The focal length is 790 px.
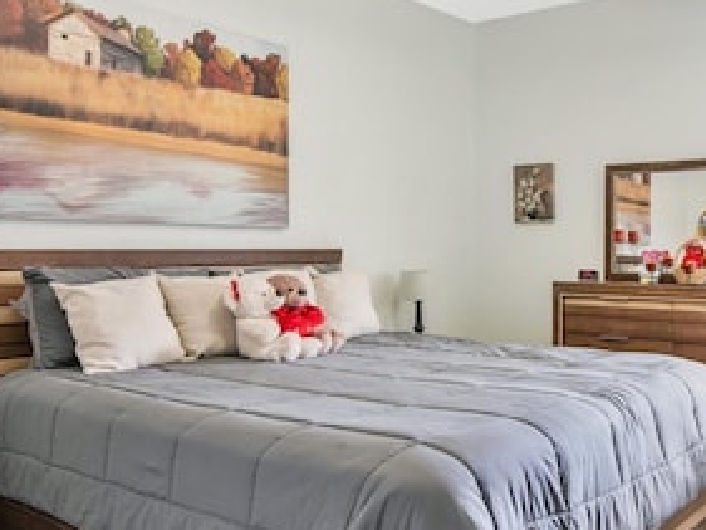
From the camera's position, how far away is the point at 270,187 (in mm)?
4390

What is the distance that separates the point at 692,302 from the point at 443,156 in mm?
2059

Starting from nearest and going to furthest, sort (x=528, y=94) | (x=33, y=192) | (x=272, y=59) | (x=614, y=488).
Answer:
1. (x=614, y=488)
2. (x=33, y=192)
3. (x=272, y=59)
4. (x=528, y=94)

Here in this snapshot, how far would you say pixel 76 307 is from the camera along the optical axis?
3.23 meters

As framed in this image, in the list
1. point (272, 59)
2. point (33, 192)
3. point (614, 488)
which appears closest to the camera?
point (614, 488)

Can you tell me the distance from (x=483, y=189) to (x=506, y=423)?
382cm

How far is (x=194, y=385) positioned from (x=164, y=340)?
58cm

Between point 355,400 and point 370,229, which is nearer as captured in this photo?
point 355,400

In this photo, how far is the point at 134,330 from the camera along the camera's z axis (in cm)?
326

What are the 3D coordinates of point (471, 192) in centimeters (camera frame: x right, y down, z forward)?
(89, -54, 574)

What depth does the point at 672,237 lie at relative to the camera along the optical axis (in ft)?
15.3

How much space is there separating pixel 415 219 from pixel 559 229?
3.24ft

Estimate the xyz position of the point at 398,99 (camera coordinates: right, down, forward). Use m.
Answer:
(0.31, -1.11, 5.18)

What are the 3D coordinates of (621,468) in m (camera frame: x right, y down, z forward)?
(0.79, 0.59, 2.25)

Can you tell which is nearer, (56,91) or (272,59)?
(56,91)

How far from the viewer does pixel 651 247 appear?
478 centimetres

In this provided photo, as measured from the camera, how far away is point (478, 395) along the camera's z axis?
2.42 m

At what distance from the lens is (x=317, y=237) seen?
470 centimetres

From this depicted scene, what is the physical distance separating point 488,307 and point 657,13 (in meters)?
2.32

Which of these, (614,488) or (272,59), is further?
(272,59)

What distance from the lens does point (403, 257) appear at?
524 cm

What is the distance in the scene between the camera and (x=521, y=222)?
547 cm

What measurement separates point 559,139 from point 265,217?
7.10 feet
